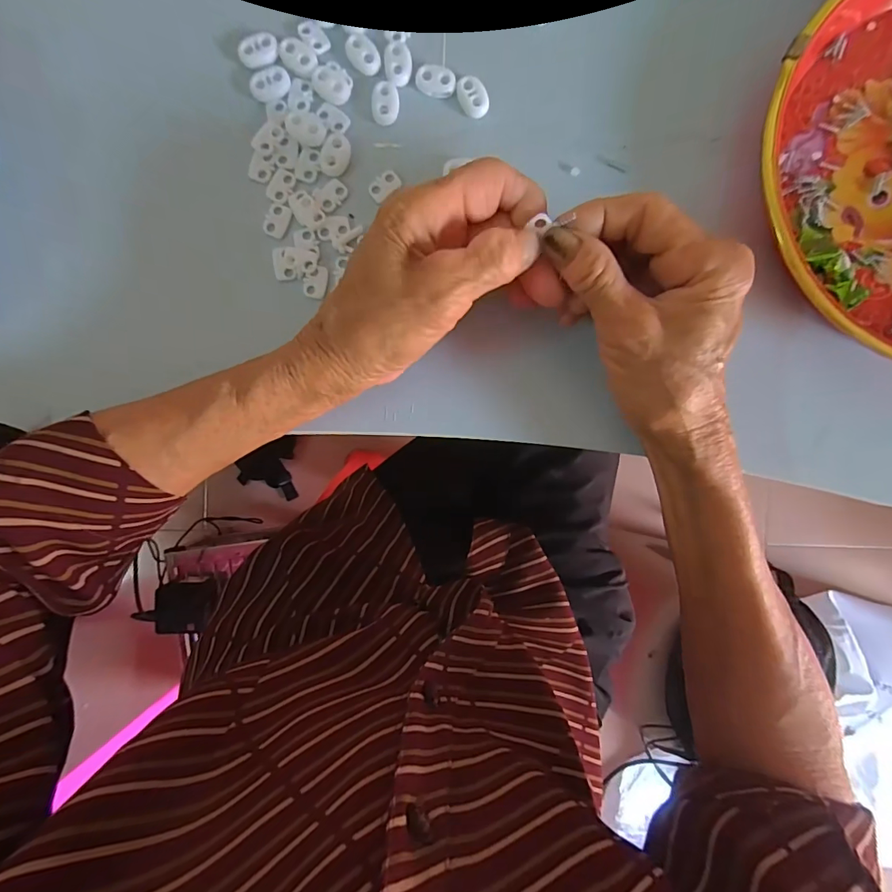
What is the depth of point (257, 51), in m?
0.241
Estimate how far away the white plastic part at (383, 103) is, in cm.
24.9
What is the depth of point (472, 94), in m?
0.247
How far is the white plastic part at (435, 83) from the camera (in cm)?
24.9
